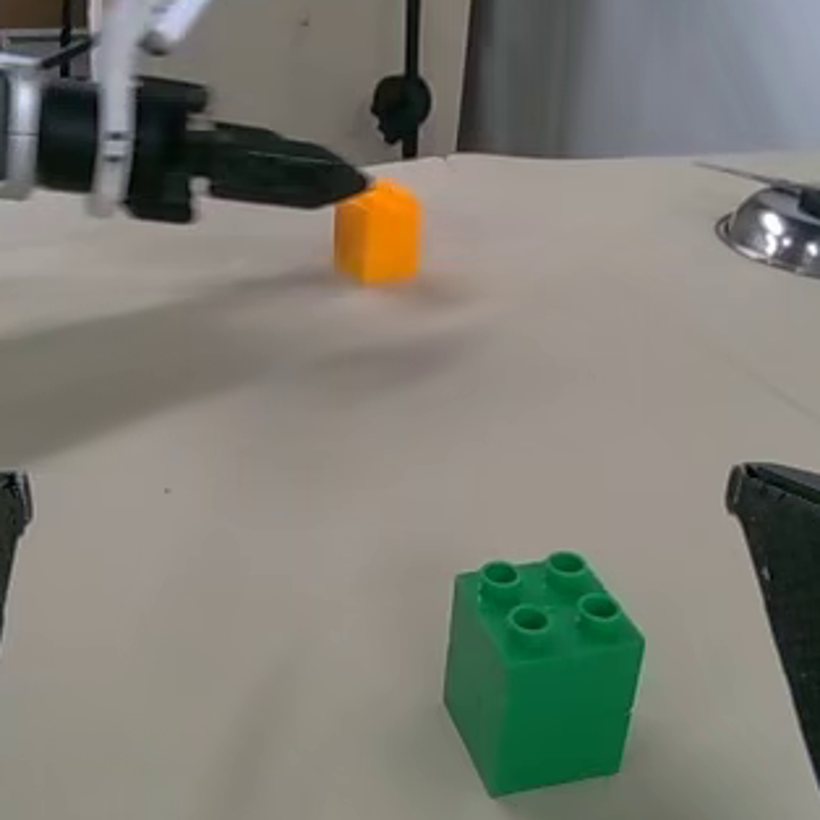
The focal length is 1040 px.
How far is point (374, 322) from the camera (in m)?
0.46
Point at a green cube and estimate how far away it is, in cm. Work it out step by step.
Position in the image: (544, 672)
Endpoints: (528, 562), (561, 784)
Apparent size = √((561 - 528)² + (784 - 562)²) = 224 px
Actual size ≈ 5.0 cm
Distance from the camera = focal length · actual size / apparent size = 1040 · 5.0 / 224 = 23.2 cm
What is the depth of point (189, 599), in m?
0.28
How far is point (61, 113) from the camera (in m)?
0.41
